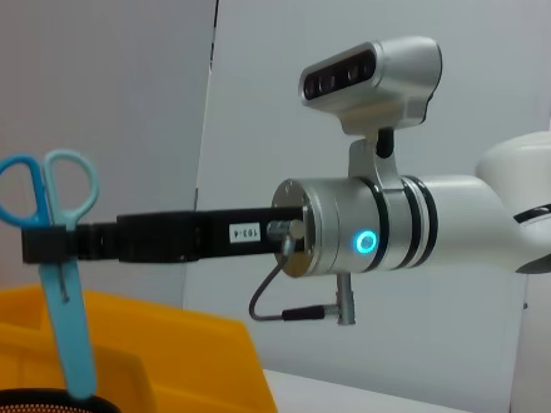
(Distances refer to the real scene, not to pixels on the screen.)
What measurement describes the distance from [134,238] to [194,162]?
53.8 centimetres

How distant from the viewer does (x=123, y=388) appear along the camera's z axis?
44.3 cm

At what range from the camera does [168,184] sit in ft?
2.896

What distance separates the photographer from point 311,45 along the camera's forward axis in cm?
91.1

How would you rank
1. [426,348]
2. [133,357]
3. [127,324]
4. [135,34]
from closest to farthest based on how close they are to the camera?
[133,357] < [127,324] < [135,34] < [426,348]

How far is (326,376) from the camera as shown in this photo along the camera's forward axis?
2.982 ft

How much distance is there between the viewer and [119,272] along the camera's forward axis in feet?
2.633

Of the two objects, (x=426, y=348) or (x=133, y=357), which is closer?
(x=133, y=357)

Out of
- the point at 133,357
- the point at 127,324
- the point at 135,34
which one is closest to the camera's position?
the point at 133,357

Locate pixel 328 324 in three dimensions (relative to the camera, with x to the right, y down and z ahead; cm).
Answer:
(6.4, 14.2, 90.8)

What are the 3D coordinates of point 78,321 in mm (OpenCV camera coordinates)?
(-103, 60, 400)

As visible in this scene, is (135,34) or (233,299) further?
(233,299)

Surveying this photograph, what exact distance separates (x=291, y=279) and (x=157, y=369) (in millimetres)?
361

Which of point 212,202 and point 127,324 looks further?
point 212,202

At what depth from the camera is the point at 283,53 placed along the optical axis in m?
0.921

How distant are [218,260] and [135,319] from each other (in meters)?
0.364

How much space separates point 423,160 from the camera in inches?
34.47

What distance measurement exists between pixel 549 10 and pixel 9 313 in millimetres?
633

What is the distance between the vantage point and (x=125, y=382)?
1.446 feet

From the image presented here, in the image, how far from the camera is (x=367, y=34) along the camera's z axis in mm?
893

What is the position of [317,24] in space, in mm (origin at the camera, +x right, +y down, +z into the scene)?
(50, -216, 909)

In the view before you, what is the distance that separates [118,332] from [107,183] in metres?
0.208

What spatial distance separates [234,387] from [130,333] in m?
0.094
